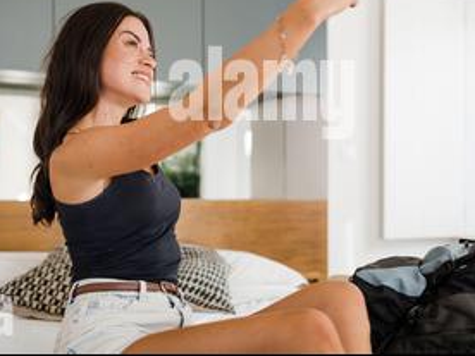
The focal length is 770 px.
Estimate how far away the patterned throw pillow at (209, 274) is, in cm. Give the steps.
Opposite edges: (205, 247), (205, 309)
Real size ~ 19.5 cm
Size in the image = 309 - 247 = 62 px
Distance from the camera = focal length * real size / size in the image = 770 * 19.5 / 62 = 242.2 cm
